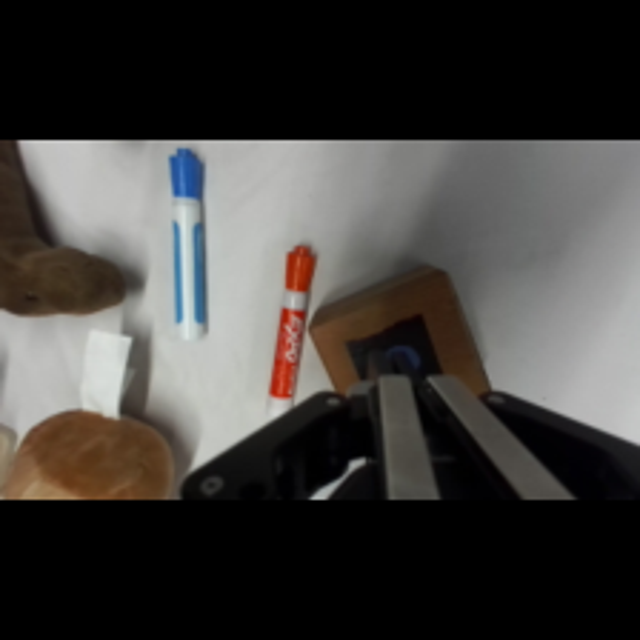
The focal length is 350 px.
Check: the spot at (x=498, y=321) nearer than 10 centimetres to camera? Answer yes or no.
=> no
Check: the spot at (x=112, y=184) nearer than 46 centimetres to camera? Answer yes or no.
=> yes
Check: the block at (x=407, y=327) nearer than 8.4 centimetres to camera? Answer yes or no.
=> no
